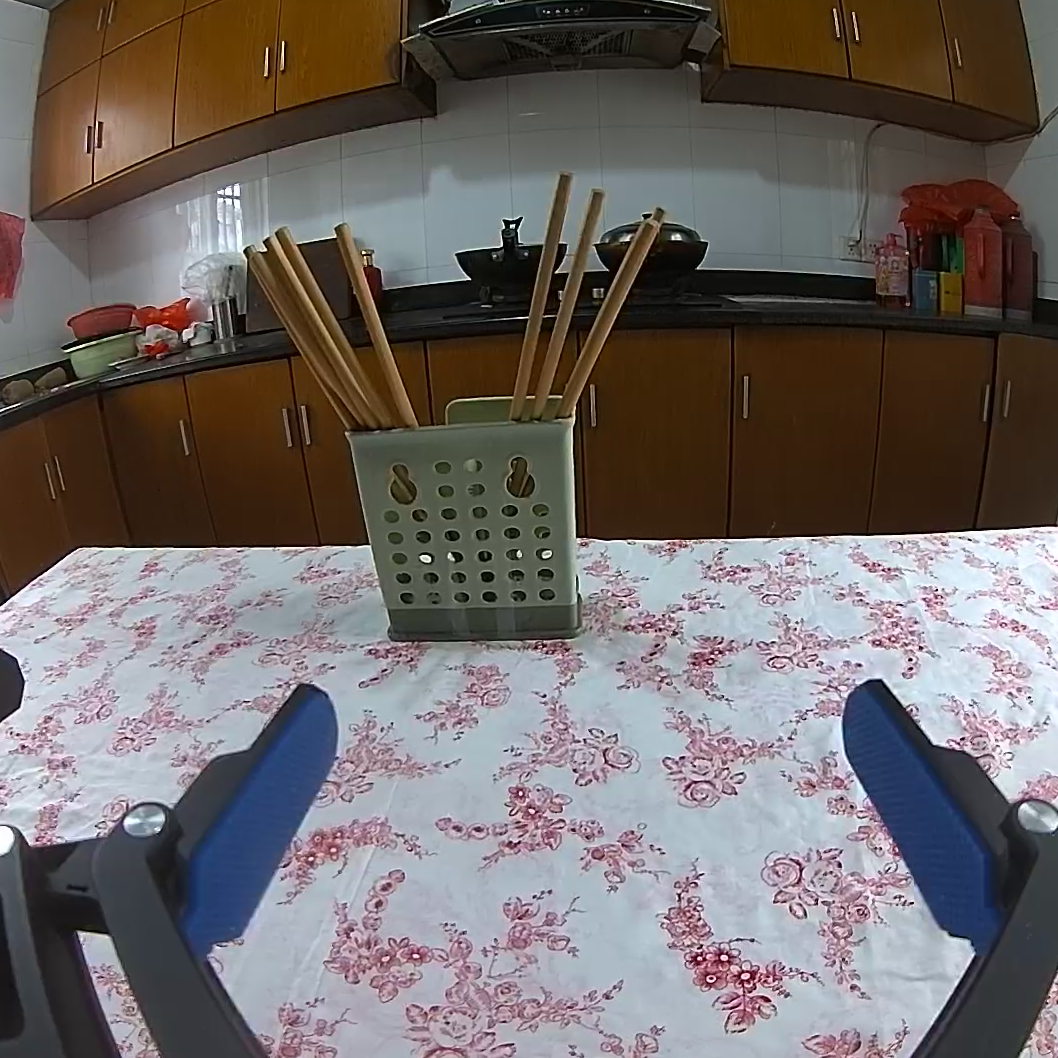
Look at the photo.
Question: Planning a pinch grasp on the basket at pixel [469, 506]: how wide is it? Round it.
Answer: roughly 13 cm

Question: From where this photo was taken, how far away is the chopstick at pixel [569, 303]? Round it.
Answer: Around 29 cm.

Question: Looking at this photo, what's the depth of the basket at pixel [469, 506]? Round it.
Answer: 35 cm.

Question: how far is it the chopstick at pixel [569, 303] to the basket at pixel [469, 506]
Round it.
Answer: Best guess: 13 cm.

